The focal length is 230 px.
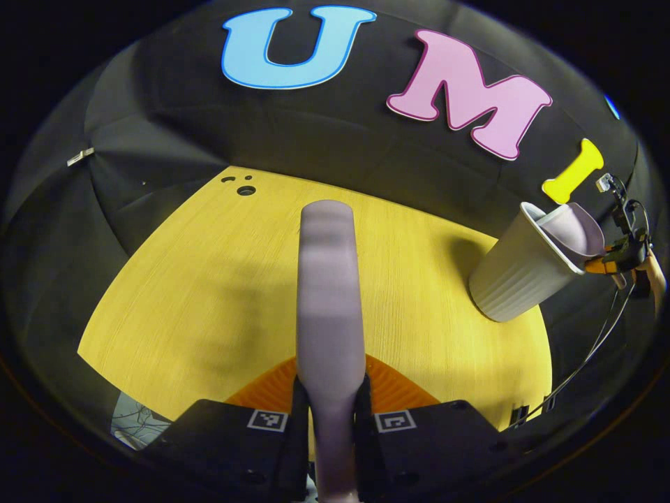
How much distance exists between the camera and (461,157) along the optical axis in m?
0.429

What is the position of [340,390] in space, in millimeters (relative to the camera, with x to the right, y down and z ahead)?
(3, 78, 90)

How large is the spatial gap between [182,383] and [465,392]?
0.486 metres

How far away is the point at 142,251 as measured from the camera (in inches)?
14.29

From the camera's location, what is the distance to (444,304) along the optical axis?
423 mm

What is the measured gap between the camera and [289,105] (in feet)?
1.322

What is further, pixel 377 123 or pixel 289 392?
pixel 377 123

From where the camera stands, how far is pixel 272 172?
25.08 inches

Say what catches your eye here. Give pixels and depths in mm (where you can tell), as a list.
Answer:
- bin (515, 269): 330 mm
- dustpan (569, 230)
- desktop (218, 279): 368 mm

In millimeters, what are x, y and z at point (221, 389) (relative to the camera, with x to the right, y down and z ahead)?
(-164, 227, 234)

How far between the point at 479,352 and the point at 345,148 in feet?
2.025

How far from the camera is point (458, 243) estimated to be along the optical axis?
1.905 ft

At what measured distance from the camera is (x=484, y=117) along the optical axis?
1.013 ft

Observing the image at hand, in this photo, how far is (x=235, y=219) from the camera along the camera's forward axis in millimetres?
487

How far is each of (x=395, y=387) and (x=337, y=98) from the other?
53.0 cm

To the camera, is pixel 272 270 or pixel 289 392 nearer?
pixel 289 392

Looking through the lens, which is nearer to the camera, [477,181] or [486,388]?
[486,388]

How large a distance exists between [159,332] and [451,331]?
545mm
